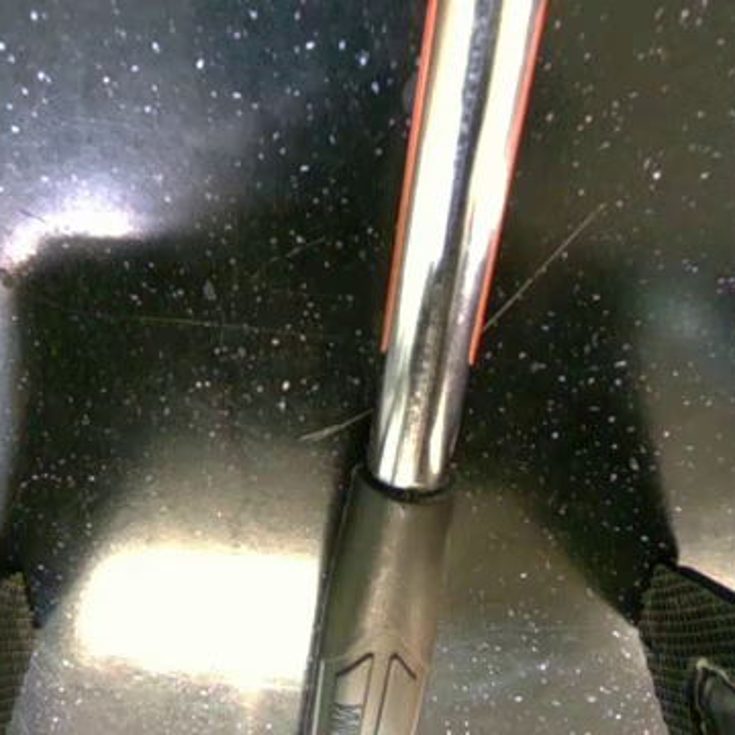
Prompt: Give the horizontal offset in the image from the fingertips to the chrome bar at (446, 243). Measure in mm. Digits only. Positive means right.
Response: 12

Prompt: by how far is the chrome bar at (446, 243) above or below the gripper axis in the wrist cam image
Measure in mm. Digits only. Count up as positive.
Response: 52

